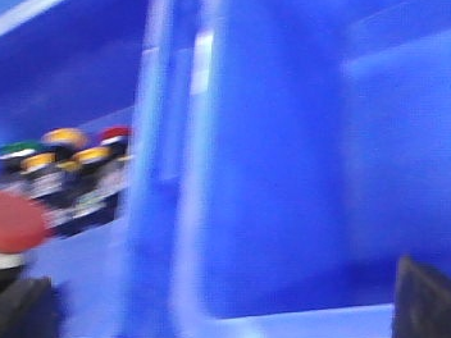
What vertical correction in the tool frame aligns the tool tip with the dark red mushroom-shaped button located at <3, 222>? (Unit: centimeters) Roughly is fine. 4 cm down
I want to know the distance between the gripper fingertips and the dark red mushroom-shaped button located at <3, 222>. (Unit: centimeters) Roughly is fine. Approx. 15 cm
